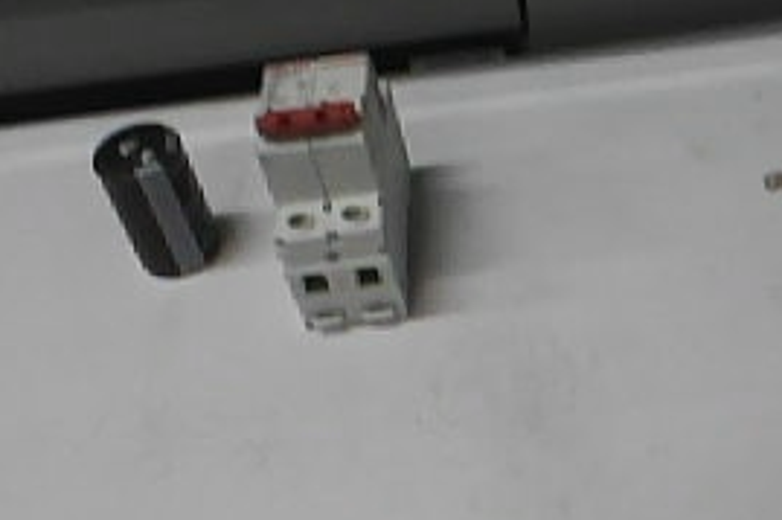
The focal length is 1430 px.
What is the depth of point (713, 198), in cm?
50.0
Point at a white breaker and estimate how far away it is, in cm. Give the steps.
Pixel: (332, 155)
Edges: (316, 59), (360, 323)
Apparent span = sqrt((360 - 316)^2 + (323 - 59)^2) = 268 px
Real span: about 8.6 cm
Depth = focal length * real span / apparent span = 1430 * 8.6 / 268 = 45.9 cm
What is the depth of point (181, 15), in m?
0.544
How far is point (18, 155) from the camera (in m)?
0.564
